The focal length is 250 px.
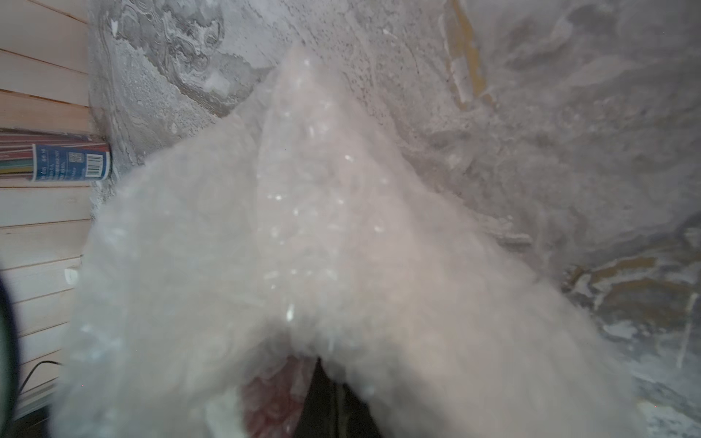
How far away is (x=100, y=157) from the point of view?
1.112ft

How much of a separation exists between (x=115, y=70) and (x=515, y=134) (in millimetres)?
433

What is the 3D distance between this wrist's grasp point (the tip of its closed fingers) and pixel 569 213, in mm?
106

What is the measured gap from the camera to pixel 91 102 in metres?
0.367

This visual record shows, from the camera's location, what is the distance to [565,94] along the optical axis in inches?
3.75

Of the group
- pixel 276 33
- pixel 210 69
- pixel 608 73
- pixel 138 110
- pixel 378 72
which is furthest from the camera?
pixel 138 110

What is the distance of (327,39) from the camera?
146mm

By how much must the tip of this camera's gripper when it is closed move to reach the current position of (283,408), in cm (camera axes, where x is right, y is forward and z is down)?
(-2.6, 2.2, 3.5)

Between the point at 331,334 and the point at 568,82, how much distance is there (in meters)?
0.127

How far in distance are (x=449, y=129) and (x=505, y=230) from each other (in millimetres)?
50

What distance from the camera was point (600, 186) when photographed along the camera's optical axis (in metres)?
0.093

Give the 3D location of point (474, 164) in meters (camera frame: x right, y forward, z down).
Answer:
(0.064, 0.114, -0.022)

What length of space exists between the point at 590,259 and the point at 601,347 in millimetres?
30

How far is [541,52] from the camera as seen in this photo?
0.098 meters

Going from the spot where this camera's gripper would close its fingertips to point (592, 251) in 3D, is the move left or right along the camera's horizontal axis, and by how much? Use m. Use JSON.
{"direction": "right", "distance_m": 0.100}

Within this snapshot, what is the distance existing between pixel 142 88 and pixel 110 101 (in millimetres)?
99

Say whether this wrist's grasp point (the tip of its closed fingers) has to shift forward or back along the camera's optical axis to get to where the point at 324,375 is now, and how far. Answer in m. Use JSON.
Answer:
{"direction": "back", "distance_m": 0.019}

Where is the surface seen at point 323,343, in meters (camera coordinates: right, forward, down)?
(-0.005, 0.089, 0.043)

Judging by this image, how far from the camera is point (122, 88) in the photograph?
1.000 ft

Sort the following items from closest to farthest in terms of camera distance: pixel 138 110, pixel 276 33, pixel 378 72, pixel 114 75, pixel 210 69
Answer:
pixel 378 72
pixel 276 33
pixel 210 69
pixel 138 110
pixel 114 75

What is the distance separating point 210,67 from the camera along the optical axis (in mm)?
208

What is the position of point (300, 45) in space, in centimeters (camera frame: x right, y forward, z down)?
(-2.3, 15.6, -10.1)

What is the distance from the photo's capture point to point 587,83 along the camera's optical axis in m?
0.092

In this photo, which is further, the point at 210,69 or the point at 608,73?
the point at 210,69

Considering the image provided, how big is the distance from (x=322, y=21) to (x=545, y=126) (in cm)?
12.8

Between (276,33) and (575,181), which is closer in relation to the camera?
(575,181)
